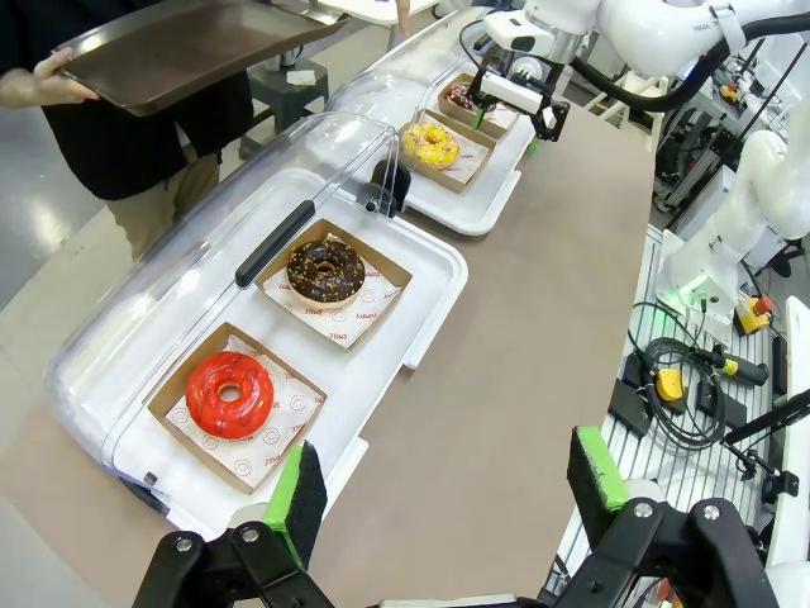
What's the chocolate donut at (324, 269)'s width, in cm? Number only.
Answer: 9.1
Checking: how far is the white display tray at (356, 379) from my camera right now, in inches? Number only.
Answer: 19.7
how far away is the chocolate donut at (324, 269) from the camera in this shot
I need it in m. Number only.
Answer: 0.529
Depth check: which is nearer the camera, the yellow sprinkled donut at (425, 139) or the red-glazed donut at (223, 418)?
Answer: red-glazed donut
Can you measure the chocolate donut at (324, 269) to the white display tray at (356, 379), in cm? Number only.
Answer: 13.3
